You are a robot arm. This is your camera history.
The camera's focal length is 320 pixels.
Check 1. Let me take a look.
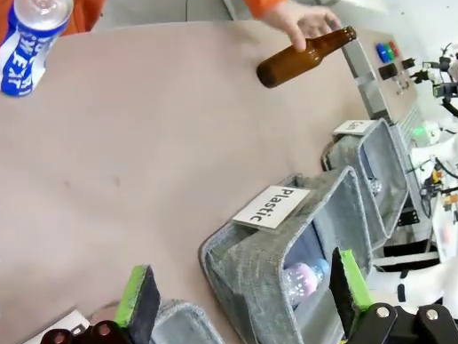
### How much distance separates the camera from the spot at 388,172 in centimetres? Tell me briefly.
82.7 cm.

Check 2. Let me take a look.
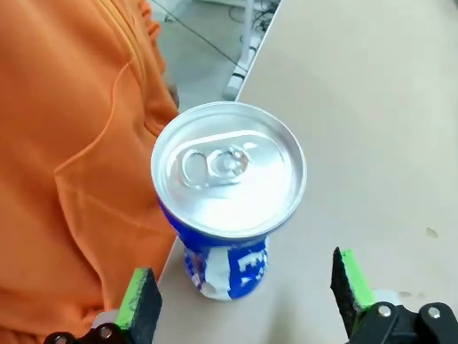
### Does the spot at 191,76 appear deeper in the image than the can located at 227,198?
Yes

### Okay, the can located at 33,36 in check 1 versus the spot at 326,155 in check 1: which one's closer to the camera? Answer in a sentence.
It's the can located at 33,36 in check 1.

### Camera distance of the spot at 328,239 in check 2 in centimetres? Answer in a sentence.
It's 22.2 cm away.

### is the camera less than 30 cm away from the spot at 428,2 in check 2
No

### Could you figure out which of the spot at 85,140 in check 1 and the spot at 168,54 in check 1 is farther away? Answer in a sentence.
I'd go with the spot at 168,54 in check 1.

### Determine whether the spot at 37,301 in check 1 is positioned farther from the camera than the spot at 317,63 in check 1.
No

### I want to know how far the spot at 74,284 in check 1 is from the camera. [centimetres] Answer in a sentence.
It's 28.9 cm away.

